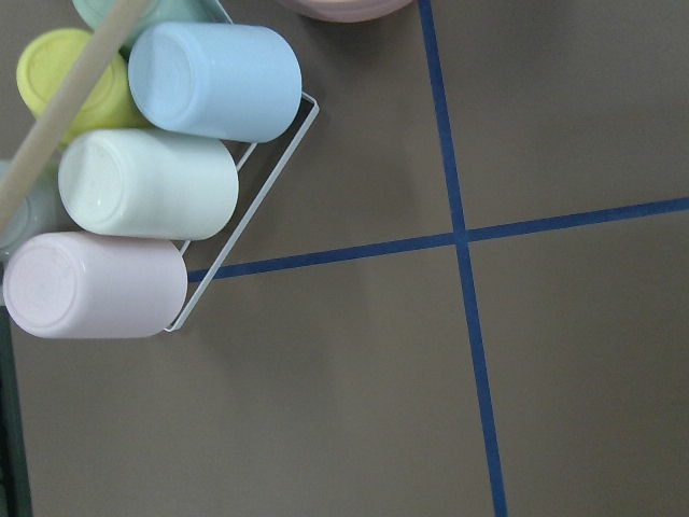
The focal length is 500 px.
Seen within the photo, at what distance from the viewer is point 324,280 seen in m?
0.415

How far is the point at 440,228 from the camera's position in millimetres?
407

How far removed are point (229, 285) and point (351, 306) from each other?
0.342 feet

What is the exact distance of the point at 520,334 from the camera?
400 millimetres

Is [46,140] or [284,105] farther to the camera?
[284,105]

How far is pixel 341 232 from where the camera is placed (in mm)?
415

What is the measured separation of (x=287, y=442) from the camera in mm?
417

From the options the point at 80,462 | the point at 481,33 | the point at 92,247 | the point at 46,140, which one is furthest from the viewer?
the point at 80,462

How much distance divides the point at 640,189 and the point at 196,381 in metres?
0.393

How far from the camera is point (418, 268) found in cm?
40.9

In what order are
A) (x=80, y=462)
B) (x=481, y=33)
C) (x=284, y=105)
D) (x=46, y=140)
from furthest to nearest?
(x=80, y=462)
(x=481, y=33)
(x=284, y=105)
(x=46, y=140)

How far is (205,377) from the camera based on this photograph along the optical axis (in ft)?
1.391

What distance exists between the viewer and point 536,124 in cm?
40.1

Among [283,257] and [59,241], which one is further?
[283,257]

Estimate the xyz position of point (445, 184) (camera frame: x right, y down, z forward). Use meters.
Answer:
(0.081, -0.062, 0.407)

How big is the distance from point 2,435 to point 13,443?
1.2cm

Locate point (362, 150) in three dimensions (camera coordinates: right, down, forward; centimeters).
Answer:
(1.4, -9.2, 41.4)

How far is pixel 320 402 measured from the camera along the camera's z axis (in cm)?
41.5

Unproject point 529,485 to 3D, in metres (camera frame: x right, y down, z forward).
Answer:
(0.147, 0.178, 0.398)

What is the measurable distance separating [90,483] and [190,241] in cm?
22.7

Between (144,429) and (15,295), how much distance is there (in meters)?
0.203

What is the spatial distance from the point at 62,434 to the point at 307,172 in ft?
1.020

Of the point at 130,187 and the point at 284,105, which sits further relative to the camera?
the point at 284,105
